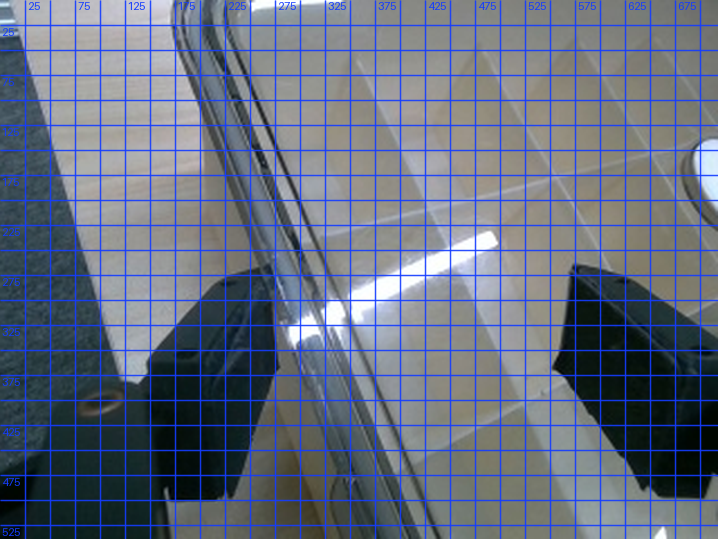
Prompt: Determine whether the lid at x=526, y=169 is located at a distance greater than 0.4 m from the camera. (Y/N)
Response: N

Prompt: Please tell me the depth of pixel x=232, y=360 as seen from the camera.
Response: About 0.074 m

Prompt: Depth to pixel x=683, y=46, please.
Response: About 0.259 m

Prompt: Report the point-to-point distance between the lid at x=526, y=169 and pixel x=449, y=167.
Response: About 0.044 m

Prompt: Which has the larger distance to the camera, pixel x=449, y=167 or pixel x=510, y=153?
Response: Pixel x=449, y=167

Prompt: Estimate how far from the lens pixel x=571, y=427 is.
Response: About 0.190 m

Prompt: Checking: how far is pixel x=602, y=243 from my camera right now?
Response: About 0.229 m

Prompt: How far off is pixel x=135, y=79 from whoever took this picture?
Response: About 0.193 m

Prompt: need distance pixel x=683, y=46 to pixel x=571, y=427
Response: About 0.219 m

